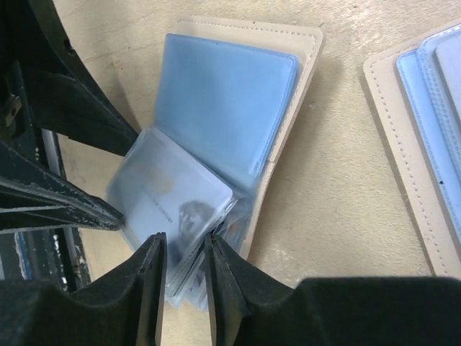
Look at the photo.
(1) Which way must you shift to be aligned with the tan card holder at (x=431, y=214): left or right? Tell me briefly.
Solution: Right, no doubt.
